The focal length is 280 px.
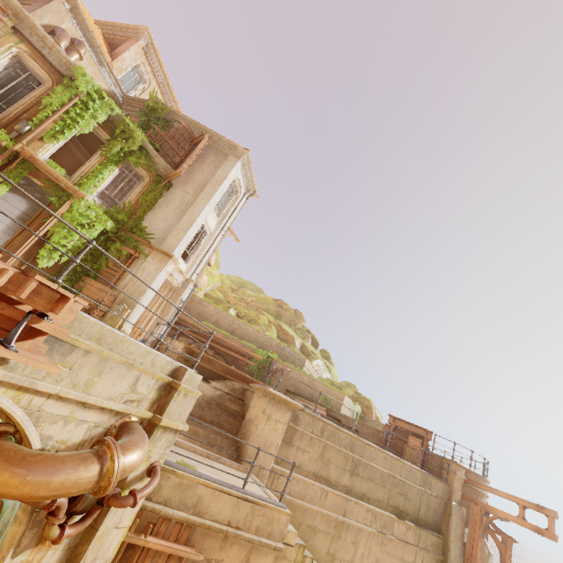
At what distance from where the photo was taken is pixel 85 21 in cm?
1476

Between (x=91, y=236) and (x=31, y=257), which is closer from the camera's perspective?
(x=31, y=257)

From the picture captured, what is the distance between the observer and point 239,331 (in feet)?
66.3

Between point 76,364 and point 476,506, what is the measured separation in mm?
18074

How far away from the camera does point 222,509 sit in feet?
20.9

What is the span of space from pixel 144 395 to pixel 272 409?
549 centimetres

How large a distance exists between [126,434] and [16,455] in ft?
4.69

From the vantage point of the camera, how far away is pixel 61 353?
4023mm

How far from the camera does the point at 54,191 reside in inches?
490

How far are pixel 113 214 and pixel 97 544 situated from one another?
13511 millimetres

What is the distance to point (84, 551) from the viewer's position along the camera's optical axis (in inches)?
179

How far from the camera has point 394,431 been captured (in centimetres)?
1587

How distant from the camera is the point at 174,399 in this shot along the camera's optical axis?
5605 mm

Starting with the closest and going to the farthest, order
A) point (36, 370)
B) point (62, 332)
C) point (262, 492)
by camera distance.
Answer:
point (62, 332) < point (36, 370) < point (262, 492)

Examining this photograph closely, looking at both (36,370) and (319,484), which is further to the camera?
(319,484)

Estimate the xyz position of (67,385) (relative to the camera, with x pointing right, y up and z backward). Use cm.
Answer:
(-316, -154, -415)

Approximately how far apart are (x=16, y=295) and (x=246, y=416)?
8899 millimetres

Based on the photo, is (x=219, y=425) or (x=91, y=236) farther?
(x=91, y=236)

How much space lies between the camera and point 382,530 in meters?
11.3

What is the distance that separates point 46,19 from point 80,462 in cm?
1982

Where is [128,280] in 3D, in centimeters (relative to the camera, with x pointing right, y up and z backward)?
(-746, 6, -1377)

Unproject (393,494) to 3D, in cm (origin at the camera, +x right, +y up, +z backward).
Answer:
(484, -921, -1216)

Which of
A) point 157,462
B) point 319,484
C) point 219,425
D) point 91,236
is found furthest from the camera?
point 91,236
